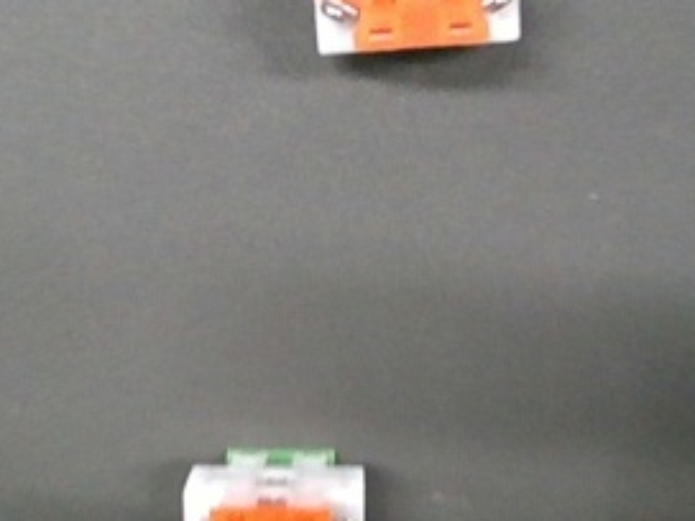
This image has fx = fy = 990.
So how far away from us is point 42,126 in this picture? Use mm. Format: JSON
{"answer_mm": 203}
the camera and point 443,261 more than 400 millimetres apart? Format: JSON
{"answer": false}
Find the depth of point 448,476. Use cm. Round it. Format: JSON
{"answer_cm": 22}
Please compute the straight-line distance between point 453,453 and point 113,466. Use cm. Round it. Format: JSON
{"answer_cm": 8}
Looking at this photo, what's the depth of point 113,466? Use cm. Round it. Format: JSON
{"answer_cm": 22}
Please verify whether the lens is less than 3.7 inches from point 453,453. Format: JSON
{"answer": false}
